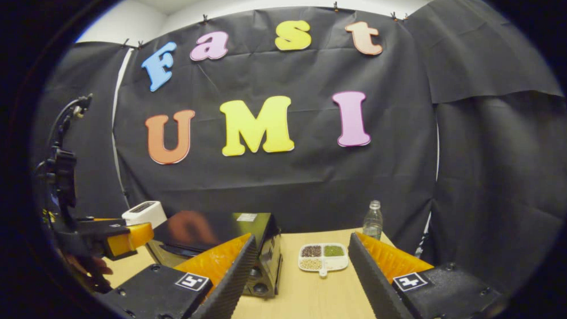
Seen from the camera, the point at column 288, row 108 lies at a depth of 0.881 m.
Relative to the camera, the point at column 420, row 140 sits at a depth of 0.746 m.
In camera coordinates, the point at column 399, row 122 has a depth of 0.785 m.
The camera is separated from the point at column 157, row 123 by 0.826 m.
